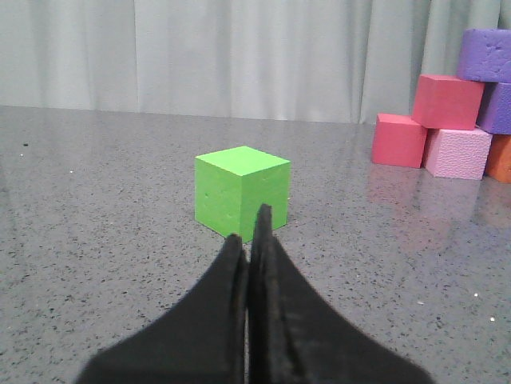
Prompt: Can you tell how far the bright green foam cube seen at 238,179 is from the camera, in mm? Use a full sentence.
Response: The camera sees the bright green foam cube seen at 238,179 at a depth of 304 mm.

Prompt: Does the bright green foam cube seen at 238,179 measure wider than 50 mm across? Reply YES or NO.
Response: YES

